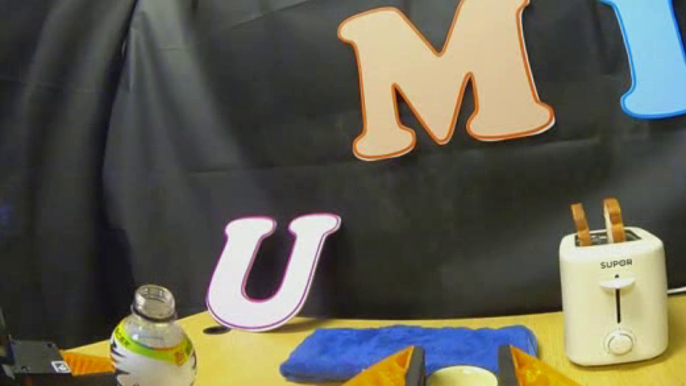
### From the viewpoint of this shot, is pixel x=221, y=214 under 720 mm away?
no

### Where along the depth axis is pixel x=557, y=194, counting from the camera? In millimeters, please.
629

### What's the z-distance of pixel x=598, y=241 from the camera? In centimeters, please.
46.4

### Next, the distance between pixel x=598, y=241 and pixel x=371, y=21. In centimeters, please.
62.6

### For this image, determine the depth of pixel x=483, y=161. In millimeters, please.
682

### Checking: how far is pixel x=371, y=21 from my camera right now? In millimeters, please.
785

